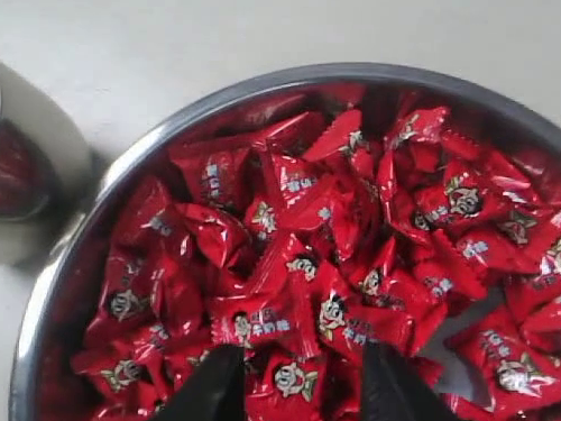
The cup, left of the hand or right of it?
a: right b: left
b
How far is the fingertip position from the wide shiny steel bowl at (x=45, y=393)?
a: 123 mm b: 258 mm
a
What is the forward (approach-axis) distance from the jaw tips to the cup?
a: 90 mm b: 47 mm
a
